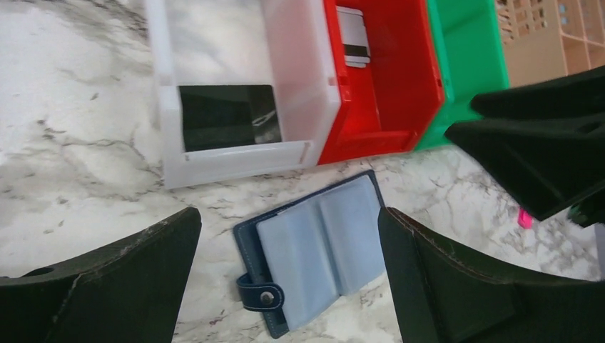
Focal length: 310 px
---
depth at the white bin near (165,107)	16.6 cm.
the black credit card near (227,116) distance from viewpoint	25.9 cm.
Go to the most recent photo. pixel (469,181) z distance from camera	41.8 cm.
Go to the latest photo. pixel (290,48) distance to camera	26.6 cm.
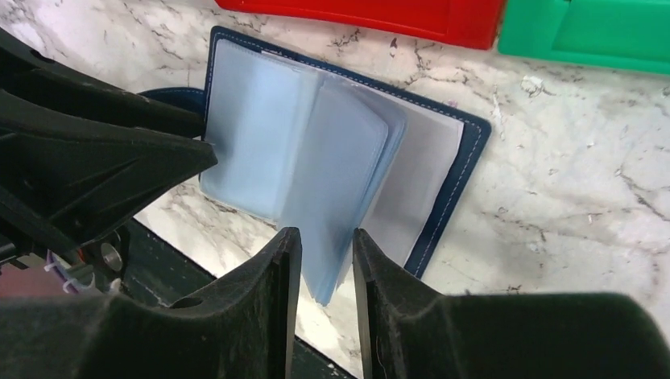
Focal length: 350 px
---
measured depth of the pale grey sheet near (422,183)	17.6 cm.
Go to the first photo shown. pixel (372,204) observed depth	31.6 cm.
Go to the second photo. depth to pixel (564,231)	15.3 cm.
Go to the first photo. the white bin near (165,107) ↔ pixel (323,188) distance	17.3 cm.
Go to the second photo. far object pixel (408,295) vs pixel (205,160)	Pixel (205,160).
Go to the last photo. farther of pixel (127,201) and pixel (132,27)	Pixel (132,27).
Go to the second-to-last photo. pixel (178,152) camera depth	19.0 cm.
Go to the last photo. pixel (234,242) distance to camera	25.8 cm.
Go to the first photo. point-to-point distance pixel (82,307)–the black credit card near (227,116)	20.7 cm.
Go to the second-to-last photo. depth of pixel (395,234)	12.4 cm.
